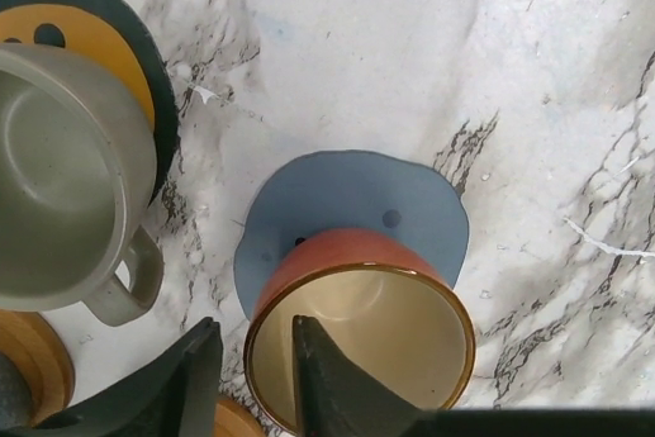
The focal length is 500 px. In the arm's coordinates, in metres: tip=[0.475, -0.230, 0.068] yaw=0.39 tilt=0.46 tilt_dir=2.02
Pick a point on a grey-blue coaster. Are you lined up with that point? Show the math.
Grey-blue coaster: at (327, 189)
Spot straight below the gripper: (255, 326)
Offset right in the image: about 0.023 m
Offset up in the image: about 0.030 m
Image right, in the arm's axes = (cos(yaw), sin(yaw)) = (cos(0.39), sin(0.39)) = (0.925, 0.380)
Image up, in the arm's axes = (-sin(yaw), cos(yaw)) = (-0.380, 0.925)
Move = offset right * image right + offset up * image up = 0.023 * (0.925, 0.380) + 0.030 * (-0.380, 0.925) = (0.010, 0.036) m
Target = tip + move = (0.475, -0.230) + (0.010, 0.036) = (0.485, -0.194) m
Distance to move = sqrt(0.010^2 + 0.036^2) = 0.037 m
Lined up (within 0.02 m)? 0.037 >= 0.02, so no
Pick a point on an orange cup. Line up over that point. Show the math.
Orange cup: at (383, 303)
Spot straight below the gripper: (255, 326)
Offset right in the image: about 0.044 m
Offset up in the image: about -0.008 m, ignoring height (the point only appears above the landing spot because of the viewpoint)
Image right, in the arm's axes = (cos(yaw), sin(yaw)) = (cos(0.39), sin(0.39)) = (0.925, 0.380)
Image up, in the arm's axes = (-sin(yaw), cos(yaw)) = (-0.380, 0.925)
Move = offset right * image right + offset up * image up = 0.044 * (0.925, 0.380) + (-0.008) * (-0.380, 0.925) = (0.044, 0.009) m
Target = tip + move = (0.475, -0.230) + (0.044, 0.009) = (0.519, -0.221) m
Distance to move = sqrt(0.044^2 + 0.009^2) = 0.045 m
Lined up already (within 0.02 m)? 0.045 >= 0.02, so no
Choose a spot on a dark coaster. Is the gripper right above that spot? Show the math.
Dark coaster: at (70, 14)
Spot straight below the gripper: (255, 326)
Offset right in the image: about -0.057 m
Offset up in the image: about 0.086 m
Image right, in the arm's axes = (cos(yaw), sin(yaw)) = (cos(0.39), sin(0.39)) = (0.925, 0.380)
Image up, in the arm's axes = (-sin(yaw), cos(yaw)) = (-0.380, 0.925)
Move = offset right * image right + offset up * image up = -0.057 * (0.925, 0.380) + 0.086 * (-0.380, 0.925) = (-0.085, 0.058) m
Target = tip + move = (0.475, -0.230) + (-0.085, 0.058) = (0.390, -0.172) m
Distance to move = sqrt((-0.085)^2 + 0.058^2) = 0.103 m
Lined up (within 0.02 m)? 0.103 >= 0.02, so no
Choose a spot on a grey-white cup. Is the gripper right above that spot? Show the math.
Grey-white cup: at (14, 153)
Spot straight below the gripper: (255, 326)
Offset right in the image: about -0.080 m
Offset up in the image: about 0.046 m
Image right, in the arm's axes = (cos(yaw), sin(yaw)) = (cos(0.39), sin(0.39)) = (0.925, 0.380)
Image up, in the arm's axes = (-sin(yaw), cos(yaw)) = (-0.380, 0.925)
Move = offset right * image right + offset up * image up = -0.080 * (0.925, 0.380) + 0.046 * (-0.380, 0.925) = (-0.091, 0.012) m
Target = tip + move = (0.475, -0.230) + (-0.091, 0.012) = (0.384, -0.218) m
Distance to move = sqrt((-0.091)^2 + 0.012^2) = 0.092 m
Lined up (within 0.02 m)? 0.092 >= 0.02, so no
